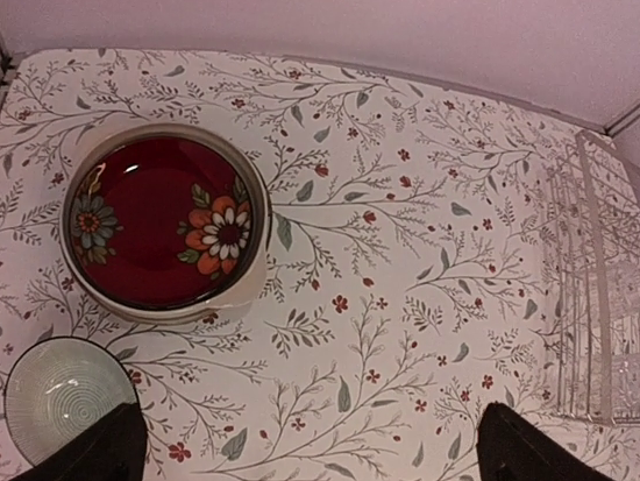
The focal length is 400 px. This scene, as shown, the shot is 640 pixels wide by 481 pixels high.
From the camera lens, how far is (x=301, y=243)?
15.72 inches

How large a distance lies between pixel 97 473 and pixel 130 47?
1.696 feet

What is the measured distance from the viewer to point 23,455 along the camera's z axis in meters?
0.20

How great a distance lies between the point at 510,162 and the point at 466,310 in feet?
0.85

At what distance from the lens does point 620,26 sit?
459 millimetres

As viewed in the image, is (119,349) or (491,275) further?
(491,275)

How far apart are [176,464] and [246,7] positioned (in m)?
0.49

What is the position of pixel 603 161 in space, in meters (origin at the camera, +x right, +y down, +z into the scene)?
(0.579, -0.156, 0.658)

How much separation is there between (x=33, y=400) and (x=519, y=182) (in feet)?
2.10

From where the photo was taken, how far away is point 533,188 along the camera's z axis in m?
0.54

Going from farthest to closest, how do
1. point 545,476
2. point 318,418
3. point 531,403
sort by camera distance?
point 531,403, point 318,418, point 545,476

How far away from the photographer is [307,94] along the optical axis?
47.3 centimetres

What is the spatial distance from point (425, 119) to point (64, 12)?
0.50 metres

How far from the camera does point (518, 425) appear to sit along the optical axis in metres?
0.08

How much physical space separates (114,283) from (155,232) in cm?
5.7

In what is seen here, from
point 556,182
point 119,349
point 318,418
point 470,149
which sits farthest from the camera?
point 556,182

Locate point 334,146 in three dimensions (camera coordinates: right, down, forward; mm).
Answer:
(17, -110, 456)

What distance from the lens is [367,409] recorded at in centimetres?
35.8

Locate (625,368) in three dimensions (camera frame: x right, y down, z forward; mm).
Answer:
(486, 206, 482)

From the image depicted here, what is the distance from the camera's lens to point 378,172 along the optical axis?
0.46 m

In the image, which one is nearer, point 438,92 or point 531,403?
point 531,403

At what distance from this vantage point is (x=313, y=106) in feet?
1.54

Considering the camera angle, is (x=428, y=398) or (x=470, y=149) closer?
(x=428, y=398)
